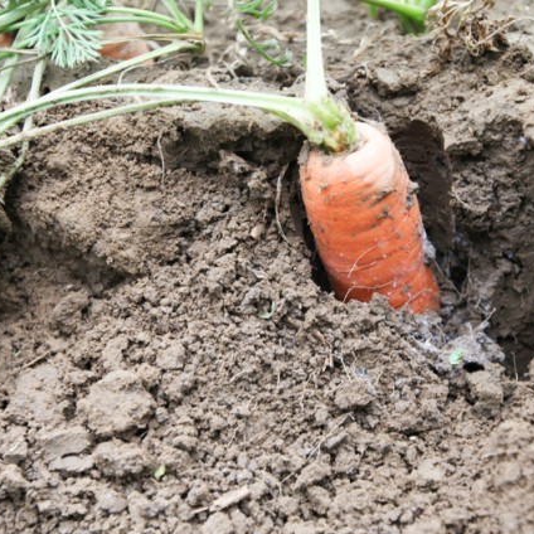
- Quick check: width of the orange carrot root at (x=368, y=223)?
1) 4 centimeters
2) 2 centimeters
3) 1 centimeter
- 1
- The green stalk at (x=158, y=96) is how far from the orange carrot root at (x=368, y=223)?
1) 37 centimeters
2) 10 centimeters
3) 19 centimeters
- 2
- Could you estimate how far the green stalk at (x=158, y=96) is from the camera?
1) 83 centimeters
2) 18 centimeters
3) 176 centimeters
4) 39 centimeters
- 4
